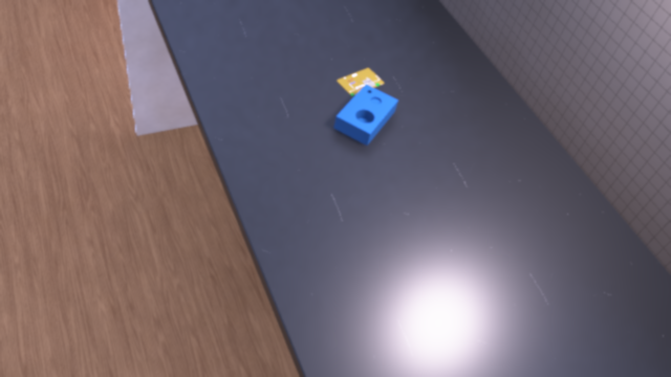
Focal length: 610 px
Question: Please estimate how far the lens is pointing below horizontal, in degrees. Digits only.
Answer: 50

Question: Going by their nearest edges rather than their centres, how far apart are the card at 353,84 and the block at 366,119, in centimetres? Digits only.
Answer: 0.8

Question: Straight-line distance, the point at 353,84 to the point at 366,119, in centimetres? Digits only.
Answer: 11.1

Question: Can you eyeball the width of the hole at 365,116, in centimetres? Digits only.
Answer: 3.7

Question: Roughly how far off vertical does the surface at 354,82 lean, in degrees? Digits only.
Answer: 90

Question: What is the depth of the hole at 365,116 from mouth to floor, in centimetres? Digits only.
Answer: 2.4

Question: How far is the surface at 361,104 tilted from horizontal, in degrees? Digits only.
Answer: 1

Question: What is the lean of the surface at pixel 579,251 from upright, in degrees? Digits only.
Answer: 90

